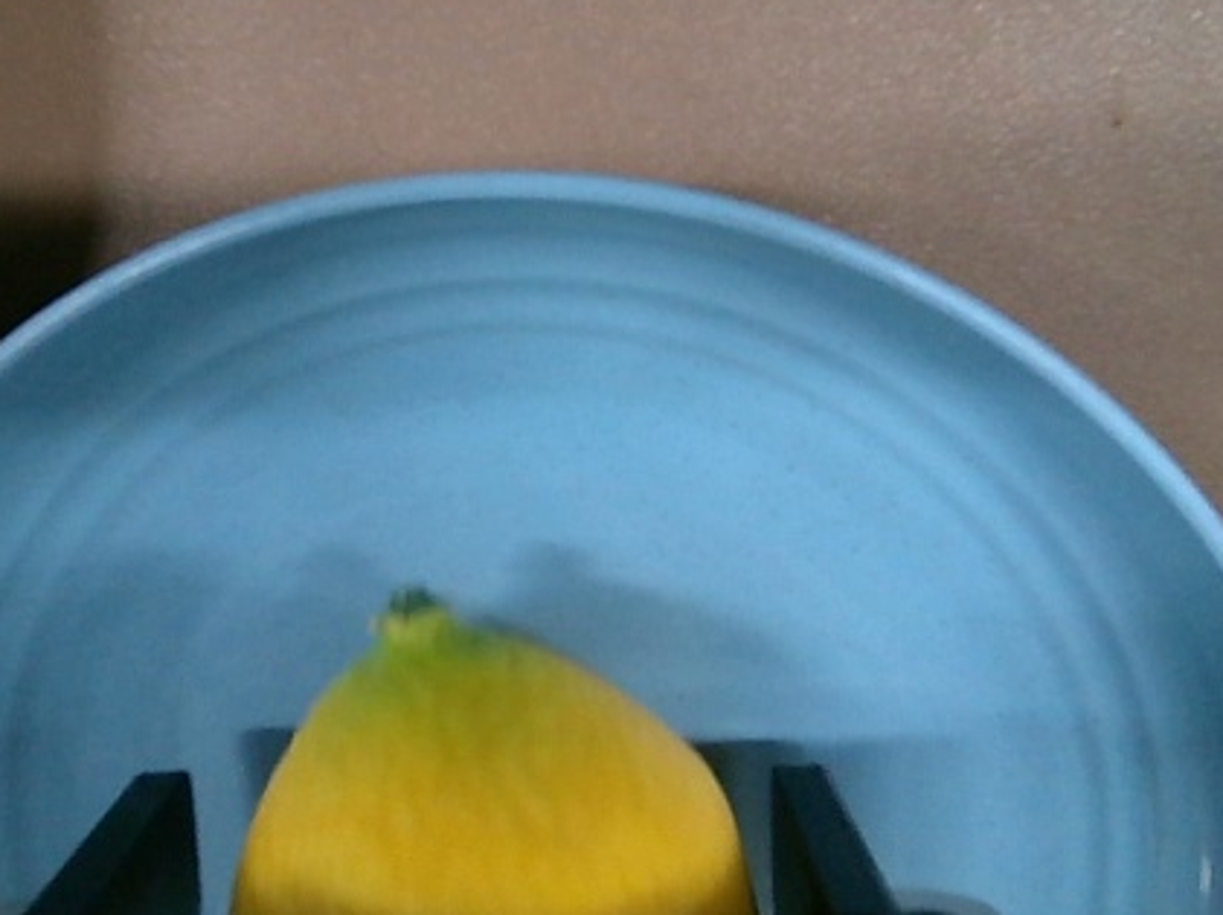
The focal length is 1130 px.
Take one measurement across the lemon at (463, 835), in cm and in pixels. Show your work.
Actual span ~ 5.3 cm
Edge pixels: (248, 835), (736, 835)
Span in the image = 736 - 248 = 488 px
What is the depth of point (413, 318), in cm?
13.9
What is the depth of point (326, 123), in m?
0.147
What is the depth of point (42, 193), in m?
0.152
